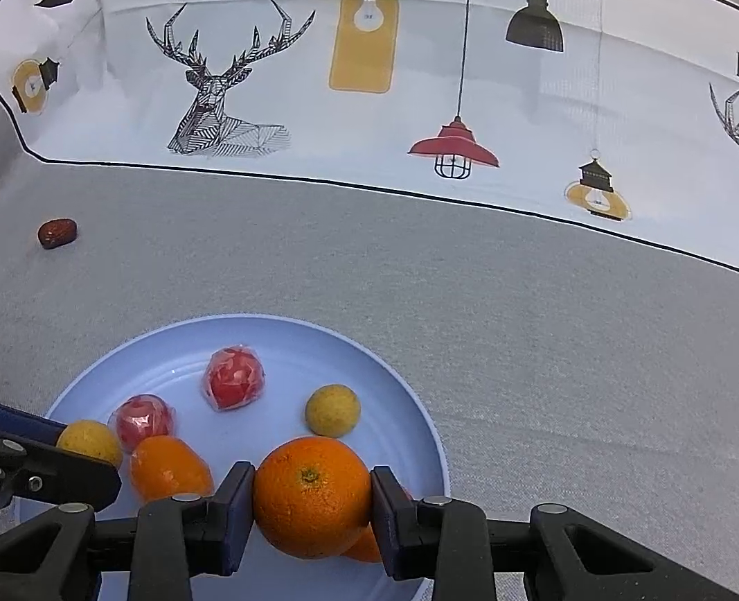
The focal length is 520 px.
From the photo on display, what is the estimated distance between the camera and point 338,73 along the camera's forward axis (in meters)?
0.482

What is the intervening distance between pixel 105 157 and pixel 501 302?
1.307ft

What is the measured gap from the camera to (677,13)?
0.410 meters

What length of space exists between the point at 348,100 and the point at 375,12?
101 millimetres

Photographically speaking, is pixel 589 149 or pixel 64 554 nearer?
pixel 64 554

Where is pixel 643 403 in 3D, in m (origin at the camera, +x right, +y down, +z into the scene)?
(0.169, 0.058, 0.281)

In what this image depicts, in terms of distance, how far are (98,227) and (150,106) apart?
20.3 cm

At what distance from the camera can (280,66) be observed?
49.0cm

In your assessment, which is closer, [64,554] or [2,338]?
[64,554]

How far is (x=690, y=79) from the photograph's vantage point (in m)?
0.428

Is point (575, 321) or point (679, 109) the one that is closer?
point (575, 321)

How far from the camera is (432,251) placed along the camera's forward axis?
14.62 inches

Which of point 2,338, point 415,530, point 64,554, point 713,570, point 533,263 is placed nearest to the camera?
point 64,554

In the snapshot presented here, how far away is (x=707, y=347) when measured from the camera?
0.320 meters

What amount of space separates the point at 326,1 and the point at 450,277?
332 mm

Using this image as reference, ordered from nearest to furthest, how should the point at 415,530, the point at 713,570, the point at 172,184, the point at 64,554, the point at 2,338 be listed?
the point at 64,554 → the point at 415,530 → the point at 713,570 → the point at 2,338 → the point at 172,184

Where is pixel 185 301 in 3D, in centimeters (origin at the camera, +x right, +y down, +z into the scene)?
(-11.9, 0.0, 32.2)

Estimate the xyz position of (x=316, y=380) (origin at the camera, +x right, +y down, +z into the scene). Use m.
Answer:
(-0.028, 0.042, 0.270)

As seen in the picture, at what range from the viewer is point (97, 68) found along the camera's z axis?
0.516 m

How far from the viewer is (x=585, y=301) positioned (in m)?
0.345

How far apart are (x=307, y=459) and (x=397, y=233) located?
0.274 metres

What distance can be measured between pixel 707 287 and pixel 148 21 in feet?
2.037

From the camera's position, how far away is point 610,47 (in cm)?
43.5
